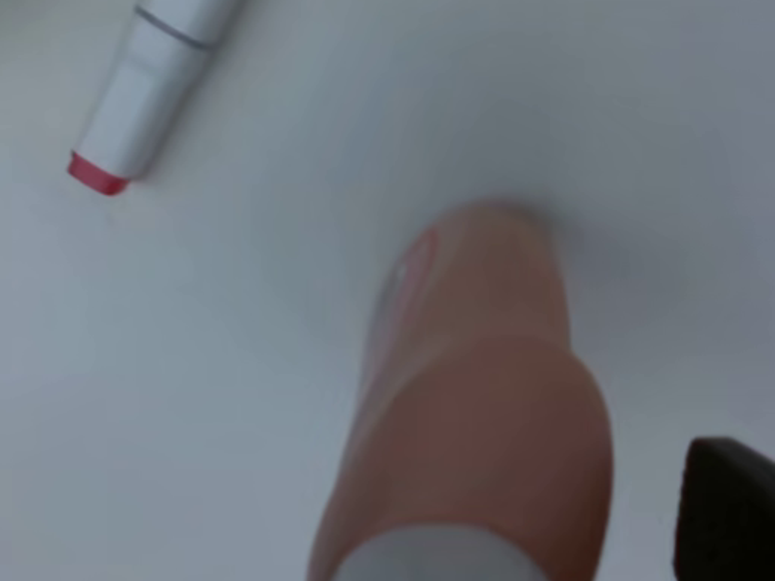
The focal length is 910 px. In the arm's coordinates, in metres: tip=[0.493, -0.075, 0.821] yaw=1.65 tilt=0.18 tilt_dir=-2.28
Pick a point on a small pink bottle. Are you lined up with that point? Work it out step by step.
Small pink bottle: at (477, 419)
Where the gripper would land: (320, 483)
Offset right in the picture ≈ 0.019 m
Offset up in the picture ≈ 0.013 m
Picture right, in the arm's axes = (cos(yaw), sin(yaw)) = (cos(1.65), sin(1.65)) = (-0.079, 0.997)
Picture up, in the arm's axes = (-sin(yaw), cos(yaw)) = (-0.997, -0.079)
Move = offset right × picture right + offset up × picture up = 0.019 × (-0.079, 0.997) + 0.013 × (-0.997, -0.079) = (-0.014, 0.018) m
New position = tip + move = (0.493, -0.075) + (-0.014, 0.018) = (0.479, -0.057) m
Length of the move = √((-0.014)² + 0.018²) = 0.023 m
Lined up (within 0.02 m)? 0.023 ≥ 0.02, so no
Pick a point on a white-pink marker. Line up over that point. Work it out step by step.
White-pink marker: at (187, 32)
Where the gripper would land: (320, 483)
Offset right in the picture ≈ -0.033 m
Offset up in the picture ≈ 0.056 m
Picture right, in the arm's axes = (cos(yaw), sin(yaw)) = (cos(1.65), sin(1.65)) = (-0.079, 0.997)
Picture up, in the arm's axes = (-sin(yaw), cos(yaw)) = (-0.997, -0.079)
Move = offset right × picture right + offset up × picture up = -0.033 × (-0.079, 0.997) + 0.056 × (-0.997, -0.079) = (-0.053, -0.037) m
New position = tip + move = (0.493, -0.075) + (-0.053, -0.037) = (0.440, -0.112) m
Length of the move = √((-0.053)² + (-0.037)²) = 0.065 m
Lined up to begin with (within 0.02 m)? 0.065 ≥ 0.02, so no
